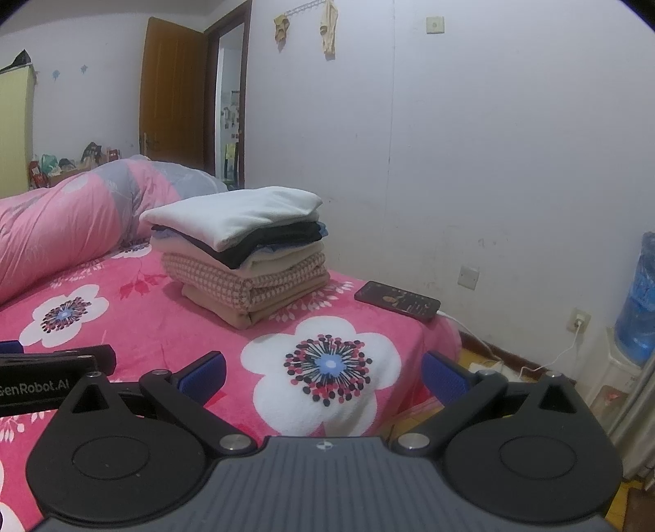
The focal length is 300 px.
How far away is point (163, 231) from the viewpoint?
1.701 ft

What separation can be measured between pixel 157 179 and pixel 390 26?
118.0cm

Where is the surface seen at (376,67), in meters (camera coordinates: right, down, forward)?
(0.226, -0.966, 1.129)

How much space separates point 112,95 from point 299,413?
2751mm

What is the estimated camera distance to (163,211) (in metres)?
0.47

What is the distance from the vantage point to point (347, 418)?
1.189ft

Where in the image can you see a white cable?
[544, 366]

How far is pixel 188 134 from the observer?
7.361ft

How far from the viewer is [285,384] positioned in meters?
0.38

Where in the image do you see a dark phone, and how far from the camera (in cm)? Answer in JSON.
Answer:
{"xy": [397, 305], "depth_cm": 55.1}

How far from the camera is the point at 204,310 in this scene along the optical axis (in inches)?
21.66

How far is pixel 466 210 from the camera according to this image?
3.556 ft

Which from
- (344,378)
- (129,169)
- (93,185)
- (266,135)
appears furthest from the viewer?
(266,135)

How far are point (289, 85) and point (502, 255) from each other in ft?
4.77

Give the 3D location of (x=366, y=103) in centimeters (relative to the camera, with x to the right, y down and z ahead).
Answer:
(18.7, -81.7, 123.6)

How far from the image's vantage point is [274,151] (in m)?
1.78

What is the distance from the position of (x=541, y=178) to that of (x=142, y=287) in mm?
1257

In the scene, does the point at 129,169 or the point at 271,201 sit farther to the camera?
the point at 129,169

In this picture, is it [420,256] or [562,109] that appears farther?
[420,256]
